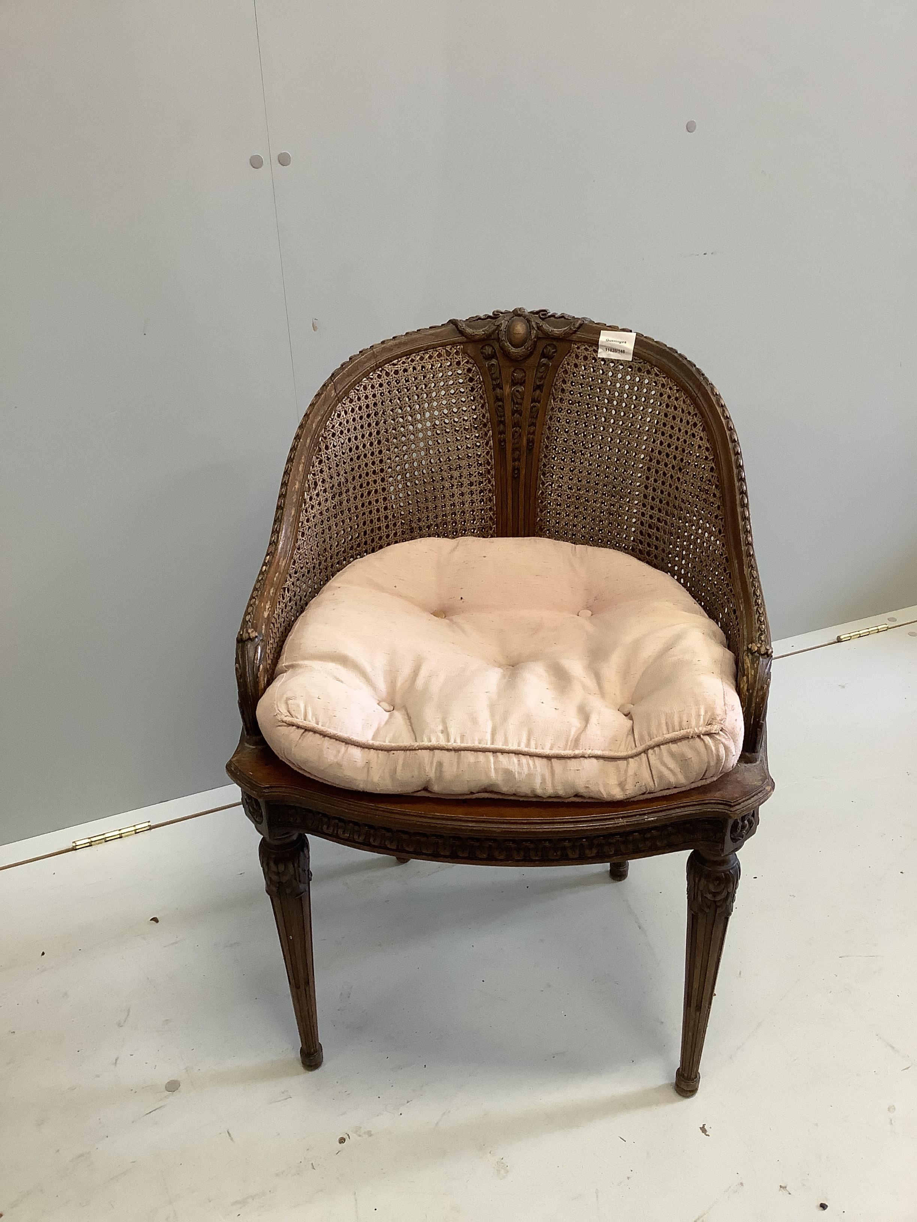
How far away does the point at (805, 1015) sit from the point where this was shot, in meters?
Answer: About 1.50 metres
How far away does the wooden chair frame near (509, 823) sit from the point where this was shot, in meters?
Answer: About 1.24 metres
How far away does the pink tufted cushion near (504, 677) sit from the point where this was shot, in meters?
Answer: About 1.38 metres
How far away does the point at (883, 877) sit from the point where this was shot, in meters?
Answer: About 1.69 metres
